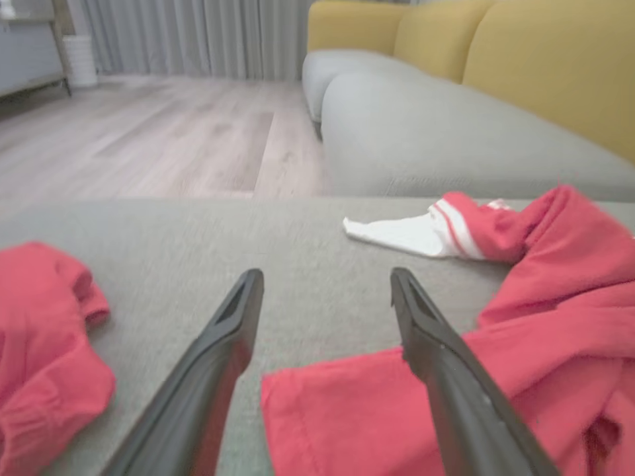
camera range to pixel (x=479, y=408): 59 mm
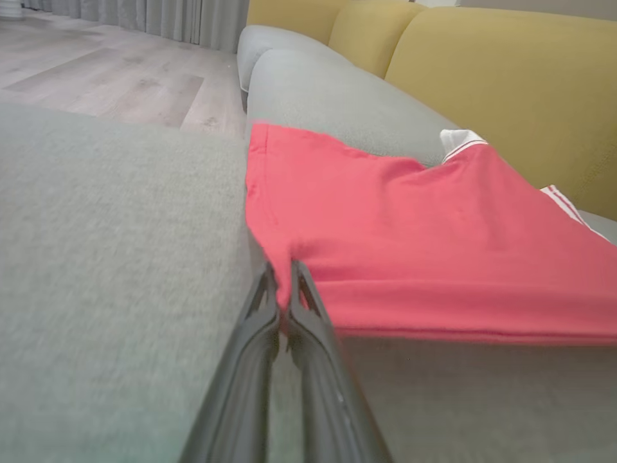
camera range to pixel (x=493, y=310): 165 mm
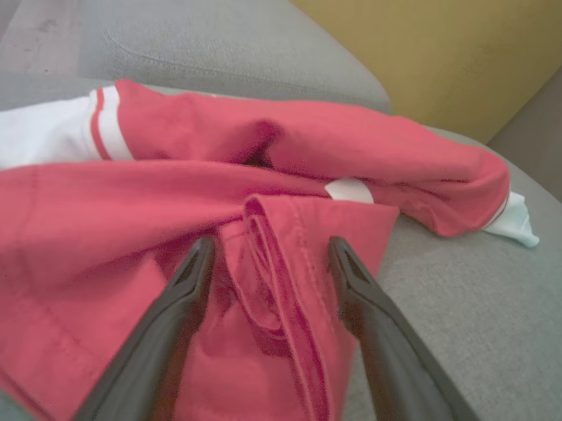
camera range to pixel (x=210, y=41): 429 mm
